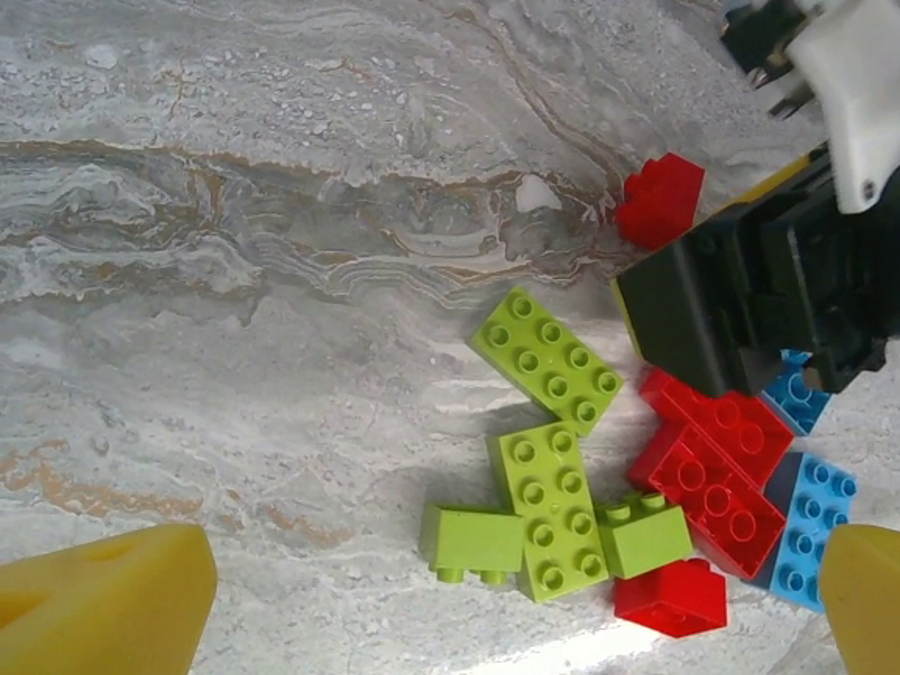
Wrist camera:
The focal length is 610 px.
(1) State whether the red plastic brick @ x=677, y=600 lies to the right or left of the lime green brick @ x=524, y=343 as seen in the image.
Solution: Right.
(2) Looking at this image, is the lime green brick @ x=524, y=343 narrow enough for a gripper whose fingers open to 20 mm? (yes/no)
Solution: No.
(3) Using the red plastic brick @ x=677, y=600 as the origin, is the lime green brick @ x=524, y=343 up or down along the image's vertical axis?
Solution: Up.
